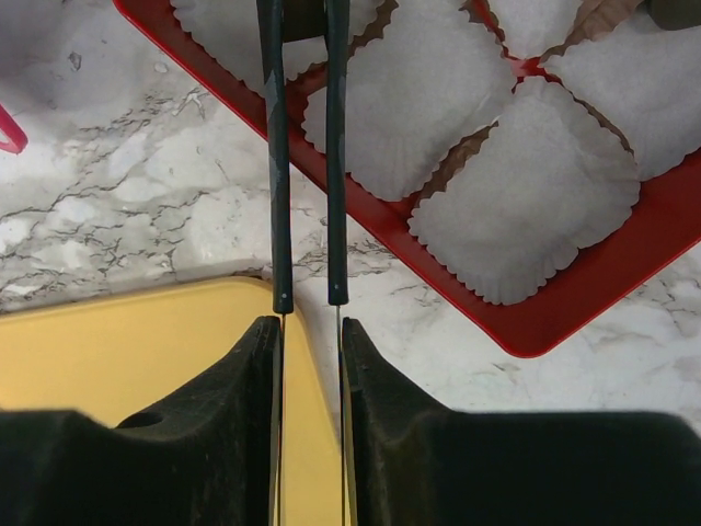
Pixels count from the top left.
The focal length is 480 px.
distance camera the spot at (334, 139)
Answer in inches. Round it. 5 inches
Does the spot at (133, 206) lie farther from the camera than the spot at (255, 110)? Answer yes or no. yes
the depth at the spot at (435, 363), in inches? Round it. 10 inches
